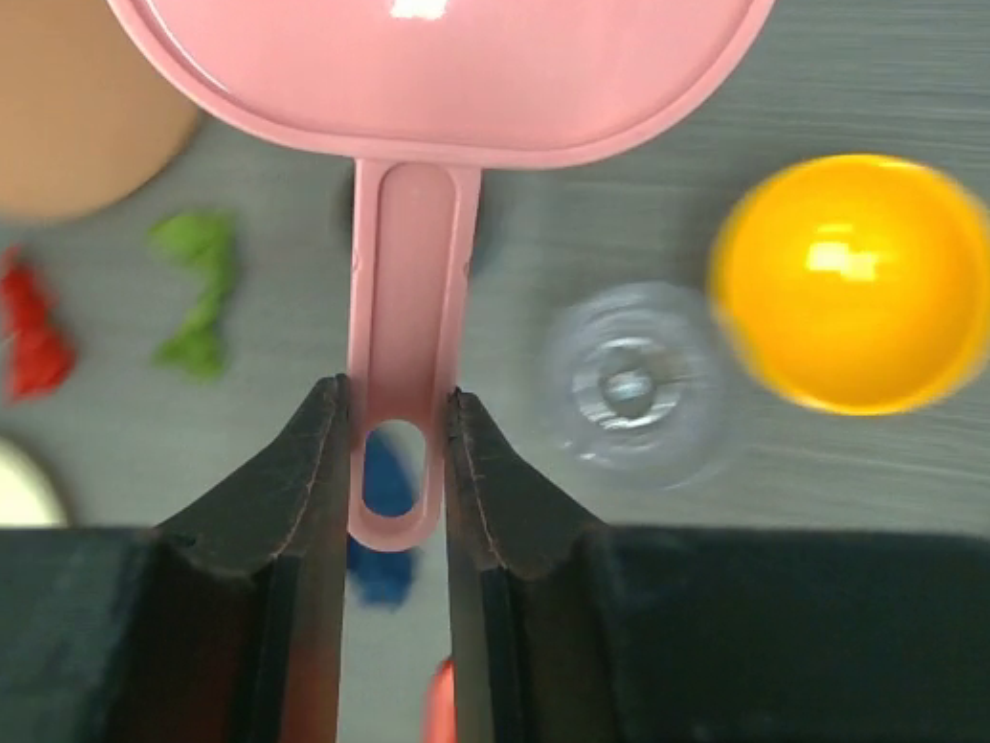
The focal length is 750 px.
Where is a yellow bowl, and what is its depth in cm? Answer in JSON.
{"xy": [860, 270], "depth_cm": 35.3}
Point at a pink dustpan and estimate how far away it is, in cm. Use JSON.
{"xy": [435, 16], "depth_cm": 12.1}
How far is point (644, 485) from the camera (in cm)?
38.0
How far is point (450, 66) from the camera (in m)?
0.124
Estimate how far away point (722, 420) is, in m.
0.374
